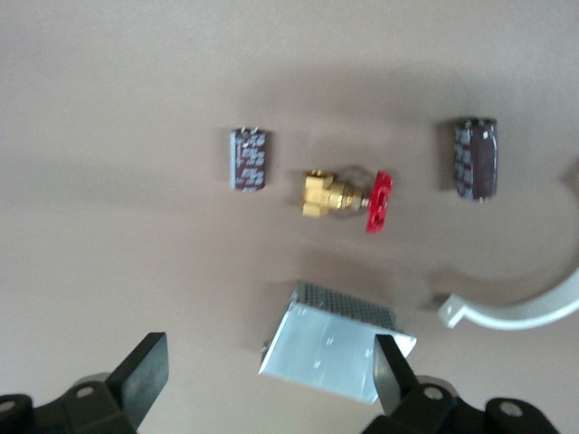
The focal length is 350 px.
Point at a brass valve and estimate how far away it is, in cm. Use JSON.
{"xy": [324, 194], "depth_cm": 29.2}
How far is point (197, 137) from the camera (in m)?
0.30
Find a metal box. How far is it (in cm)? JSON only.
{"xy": [320, 348], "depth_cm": 34.5}
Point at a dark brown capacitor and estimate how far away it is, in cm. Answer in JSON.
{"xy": [475, 142], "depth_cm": 27.0}
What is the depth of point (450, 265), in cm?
34.5
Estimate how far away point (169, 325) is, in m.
0.39
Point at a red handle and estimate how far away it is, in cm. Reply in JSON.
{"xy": [383, 185], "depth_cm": 27.1}
